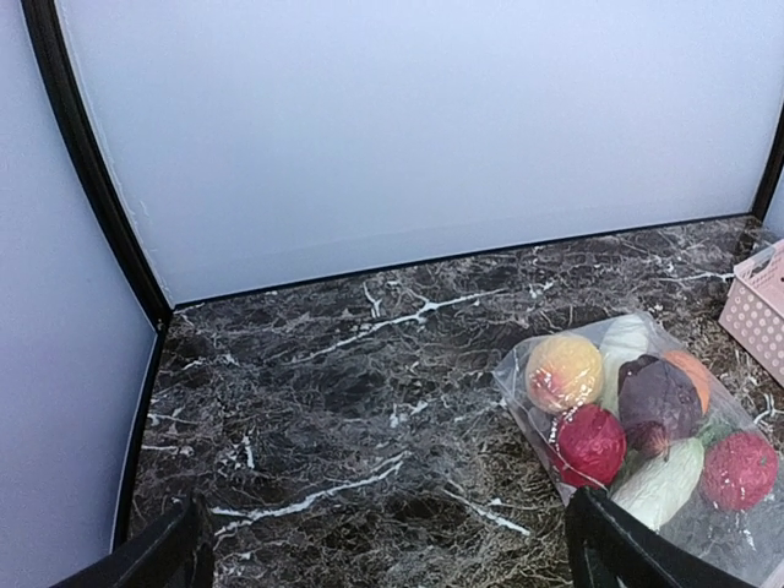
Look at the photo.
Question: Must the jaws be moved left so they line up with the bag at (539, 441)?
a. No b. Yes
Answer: a.

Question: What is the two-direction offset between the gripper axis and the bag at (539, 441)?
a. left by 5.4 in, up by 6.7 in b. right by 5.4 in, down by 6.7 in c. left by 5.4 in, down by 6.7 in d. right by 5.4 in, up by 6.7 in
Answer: b.

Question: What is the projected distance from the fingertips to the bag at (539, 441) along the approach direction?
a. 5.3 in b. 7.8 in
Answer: b.

